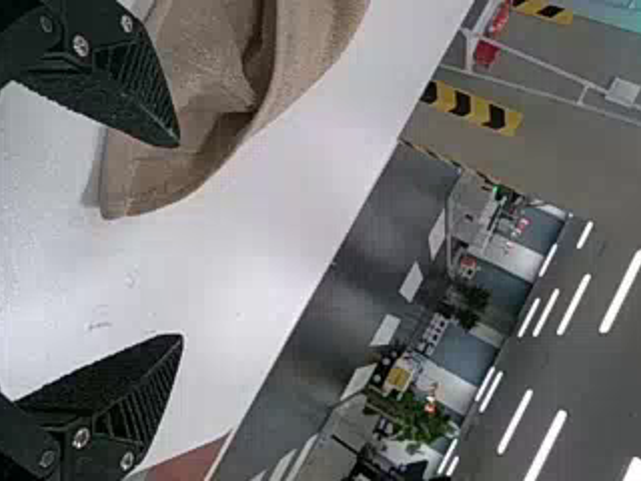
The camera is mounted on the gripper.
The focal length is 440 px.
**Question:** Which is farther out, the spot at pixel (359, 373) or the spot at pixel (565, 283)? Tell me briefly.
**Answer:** The spot at pixel (565, 283), I'd say.

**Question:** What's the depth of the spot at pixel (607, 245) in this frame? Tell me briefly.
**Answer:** Estimated at 25.1 ft.

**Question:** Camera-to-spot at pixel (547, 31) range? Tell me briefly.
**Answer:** 7.0 ft, roughly.

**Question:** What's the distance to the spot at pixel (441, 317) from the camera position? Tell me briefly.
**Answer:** Approximately 46.8 ft.

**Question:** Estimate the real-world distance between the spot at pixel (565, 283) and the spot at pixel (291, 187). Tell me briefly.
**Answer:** 34.3 ft

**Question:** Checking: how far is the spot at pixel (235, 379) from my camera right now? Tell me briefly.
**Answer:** Estimated at 1.6 ft.

